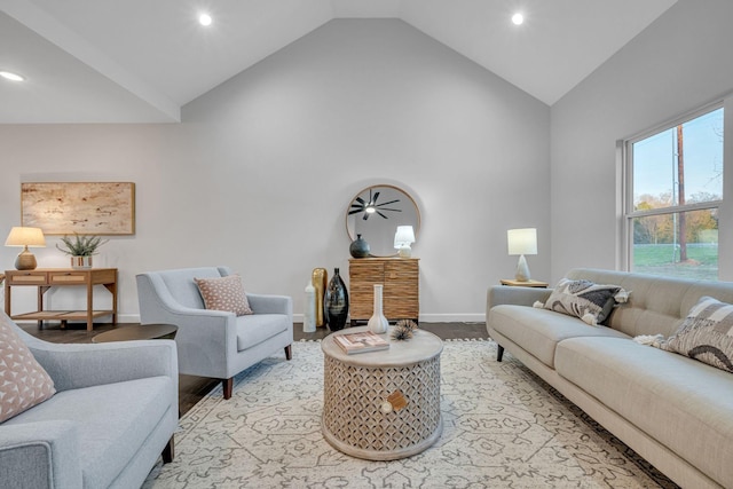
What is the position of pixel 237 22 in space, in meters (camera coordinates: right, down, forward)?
(-1.33, -2.29, 3.52)

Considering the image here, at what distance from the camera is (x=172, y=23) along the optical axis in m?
3.14

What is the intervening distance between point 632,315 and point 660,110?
70.3 inches

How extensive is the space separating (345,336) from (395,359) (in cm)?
42

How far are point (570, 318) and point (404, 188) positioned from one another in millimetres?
2444

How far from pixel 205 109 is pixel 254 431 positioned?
12.8 ft

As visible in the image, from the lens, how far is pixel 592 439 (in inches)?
68.1

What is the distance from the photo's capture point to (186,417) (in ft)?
6.48

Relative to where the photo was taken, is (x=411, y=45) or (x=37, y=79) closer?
(x=37, y=79)

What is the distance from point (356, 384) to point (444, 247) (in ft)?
9.62

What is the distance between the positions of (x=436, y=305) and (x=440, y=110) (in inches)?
96.2

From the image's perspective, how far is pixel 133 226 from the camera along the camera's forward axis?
4.23m

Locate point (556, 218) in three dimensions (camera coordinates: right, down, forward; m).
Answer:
(2.35, -0.33, 4.23)

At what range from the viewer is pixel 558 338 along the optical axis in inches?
78.8

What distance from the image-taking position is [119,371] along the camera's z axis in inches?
55.6

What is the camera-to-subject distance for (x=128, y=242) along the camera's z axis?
4246mm

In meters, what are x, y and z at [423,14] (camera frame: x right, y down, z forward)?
(0.66, -2.68, 3.98)

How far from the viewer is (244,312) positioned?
2.73 meters

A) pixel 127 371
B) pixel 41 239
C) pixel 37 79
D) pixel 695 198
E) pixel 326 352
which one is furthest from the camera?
pixel 41 239

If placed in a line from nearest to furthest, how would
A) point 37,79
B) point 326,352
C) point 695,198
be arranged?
point 326,352 → point 695,198 → point 37,79

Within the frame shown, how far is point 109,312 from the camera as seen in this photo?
4141 mm

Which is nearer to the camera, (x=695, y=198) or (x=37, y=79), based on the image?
(x=695, y=198)

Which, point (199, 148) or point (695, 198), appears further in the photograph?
point (199, 148)
